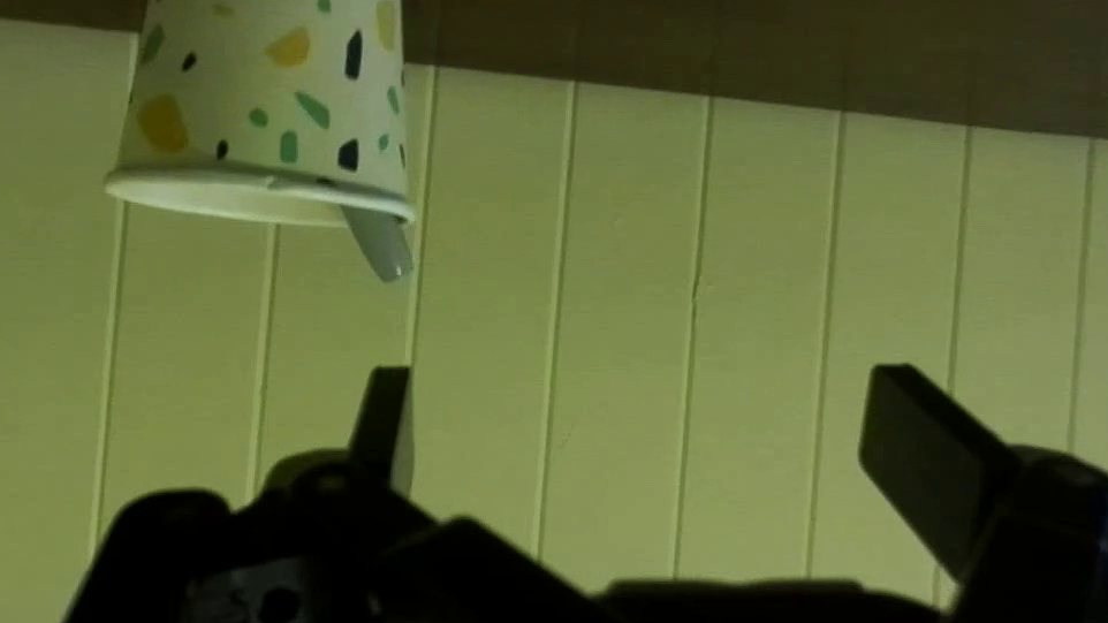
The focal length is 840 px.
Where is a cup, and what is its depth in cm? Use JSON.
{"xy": [271, 45], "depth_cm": 21.0}
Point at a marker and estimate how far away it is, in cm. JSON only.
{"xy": [378, 243], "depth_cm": 25.6}
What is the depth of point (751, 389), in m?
0.500
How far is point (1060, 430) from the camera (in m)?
0.520
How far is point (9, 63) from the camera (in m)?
0.456
